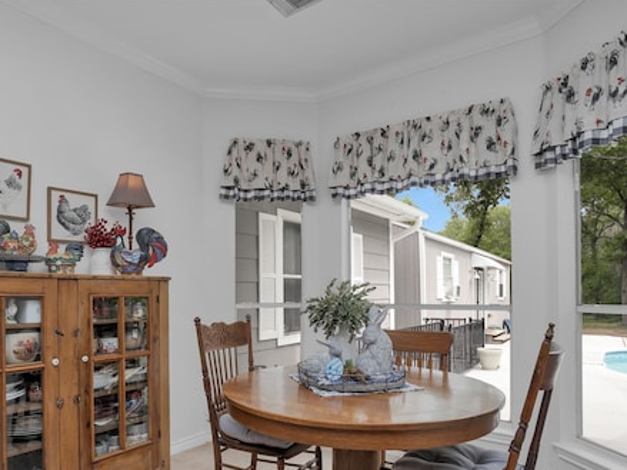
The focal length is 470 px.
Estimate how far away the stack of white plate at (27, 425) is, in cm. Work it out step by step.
Edge pixels: (7, 427), (42, 427)
True span ≈ 17.3 cm
Apparent span = 42 − 7 = 35 px
Distance from the camera = focal length × true span ÷ apparent span = 470 × 17.3 ÷ 35 = 232.3 cm
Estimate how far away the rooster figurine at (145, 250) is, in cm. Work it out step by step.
Edge pixels: (115, 269), (163, 236)
True span ≈ 37.3 cm
Apparent span = √((163 − 115)² + (269 − 236)²) = 58 px
Distance from the camera = focal length × true span ÷ apparent span = 470 × 37.3 ÷ 58 = 302.3 cm
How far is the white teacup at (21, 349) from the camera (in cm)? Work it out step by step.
Edge pixels: (5, 347), (41, 347)
True span ≈ 17.1 cm
Apparent span = 41 − 5 = 36 px
Distance from the camera = focal length × true span ÷ apparent span = 470 × 17.1 ÷ 36 = 223.3 cm
